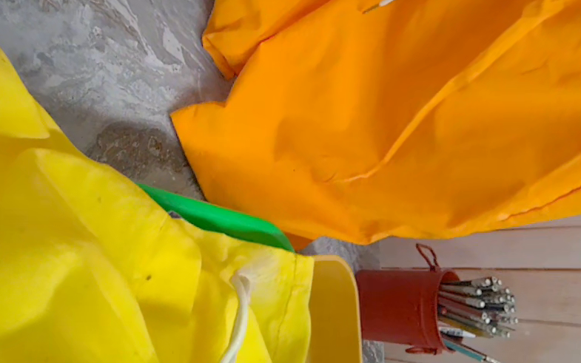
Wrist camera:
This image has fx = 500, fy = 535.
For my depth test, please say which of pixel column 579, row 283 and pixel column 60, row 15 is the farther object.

pixel column 579, row 283

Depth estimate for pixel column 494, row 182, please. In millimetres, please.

486 mm

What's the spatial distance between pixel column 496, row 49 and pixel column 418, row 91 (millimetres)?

72 mm

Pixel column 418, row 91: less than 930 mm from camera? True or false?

true

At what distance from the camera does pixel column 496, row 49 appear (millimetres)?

464 mm

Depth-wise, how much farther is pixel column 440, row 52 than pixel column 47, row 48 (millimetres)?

131 mm

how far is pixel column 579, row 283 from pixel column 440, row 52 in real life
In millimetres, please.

396 mm

